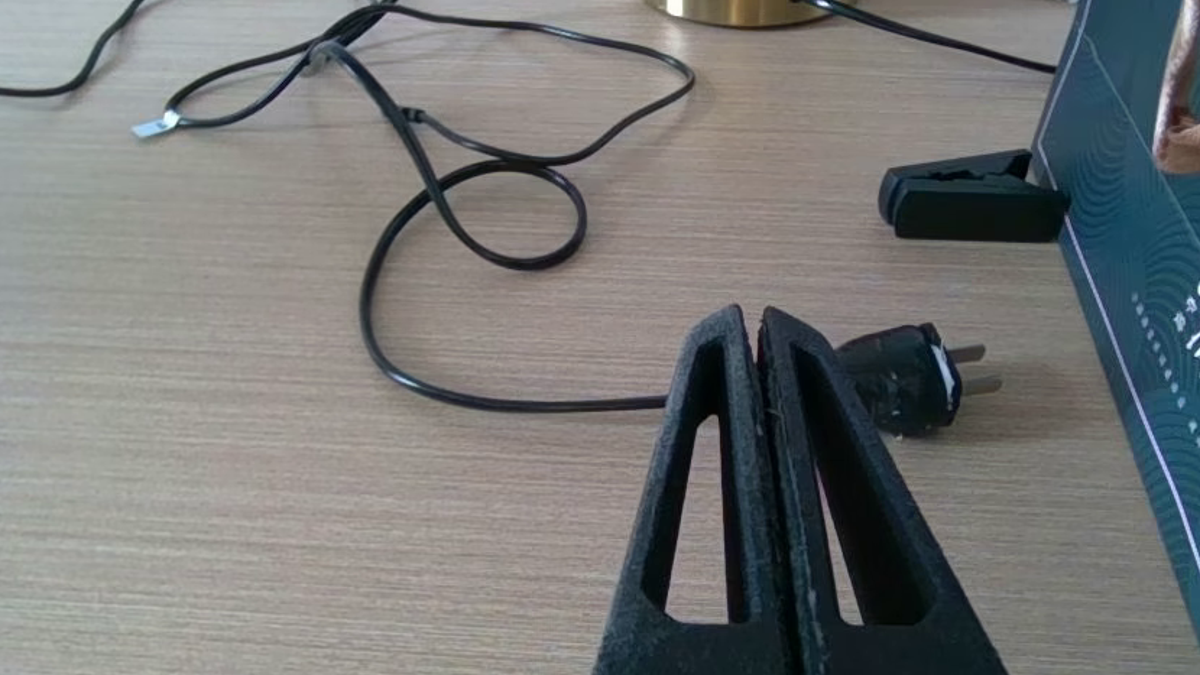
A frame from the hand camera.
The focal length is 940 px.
1. Does moving the black power plug to the image centre require increasing its x-coordinate?
[A] yes
[B] no
[B]
2. Going by the picture, should the black clip be shifted right or left to make it less off-centre?
[A] left
[B] right
[A]
